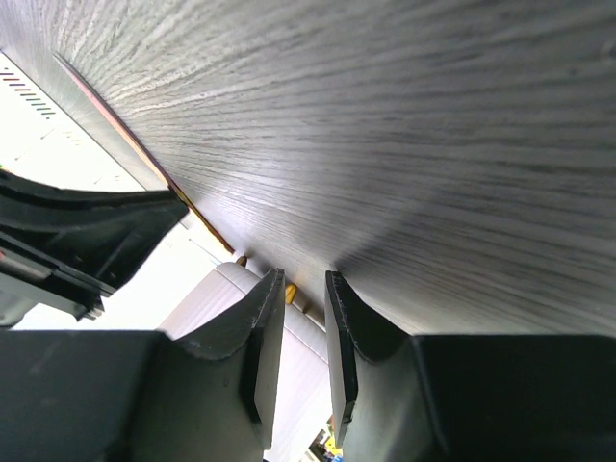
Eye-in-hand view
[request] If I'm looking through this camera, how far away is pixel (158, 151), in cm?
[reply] 20.8
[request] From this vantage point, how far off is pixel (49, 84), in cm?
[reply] 32.2
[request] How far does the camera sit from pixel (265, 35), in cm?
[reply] 5.7
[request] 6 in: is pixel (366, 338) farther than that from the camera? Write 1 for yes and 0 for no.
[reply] 0
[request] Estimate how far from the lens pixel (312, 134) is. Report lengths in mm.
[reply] 72
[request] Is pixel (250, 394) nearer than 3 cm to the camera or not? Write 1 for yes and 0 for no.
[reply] 0
